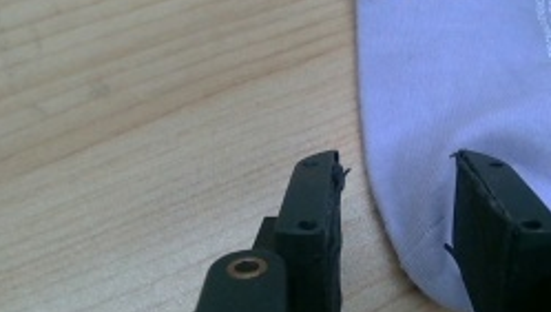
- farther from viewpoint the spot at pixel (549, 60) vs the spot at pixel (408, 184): spot at pixel (549, 60)
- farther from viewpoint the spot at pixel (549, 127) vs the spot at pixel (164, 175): spot at pixel (164, 175)
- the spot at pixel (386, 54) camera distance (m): 0.140
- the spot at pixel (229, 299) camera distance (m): 0.065
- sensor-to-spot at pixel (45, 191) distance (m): 0.131
